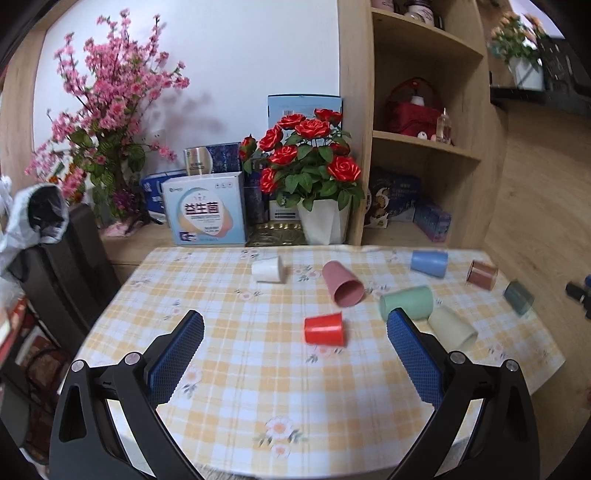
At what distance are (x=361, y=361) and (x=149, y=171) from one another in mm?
1138

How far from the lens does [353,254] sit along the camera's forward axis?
0.641m

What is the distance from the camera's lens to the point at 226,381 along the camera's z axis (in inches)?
12.37

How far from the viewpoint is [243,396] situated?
29.2 centimetres

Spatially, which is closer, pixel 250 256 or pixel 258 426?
pixel 258 426

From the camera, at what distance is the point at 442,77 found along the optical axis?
57.7 cm

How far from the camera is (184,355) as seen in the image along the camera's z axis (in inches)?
3.35

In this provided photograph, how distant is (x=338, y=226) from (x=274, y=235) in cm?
25.4

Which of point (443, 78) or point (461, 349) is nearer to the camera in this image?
point (461, 349)

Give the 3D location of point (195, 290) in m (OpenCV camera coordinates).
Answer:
(-0.240, 0.111, 0.512)

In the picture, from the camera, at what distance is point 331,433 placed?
23.8 centimetres

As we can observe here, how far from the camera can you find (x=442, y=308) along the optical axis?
38.0 cm

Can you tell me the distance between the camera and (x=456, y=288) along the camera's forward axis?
498mm

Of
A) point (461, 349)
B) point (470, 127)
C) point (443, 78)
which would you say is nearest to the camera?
point (461, 349)

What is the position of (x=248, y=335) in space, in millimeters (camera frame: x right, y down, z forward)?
(-88, 172, 405)

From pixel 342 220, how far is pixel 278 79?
621mm

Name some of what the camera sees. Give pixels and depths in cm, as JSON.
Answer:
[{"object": "red cup", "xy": [324, 329], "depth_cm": 35.9}, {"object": "tabletop", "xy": [259, 399], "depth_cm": 29.0}]

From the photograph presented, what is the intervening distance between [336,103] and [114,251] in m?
1.048
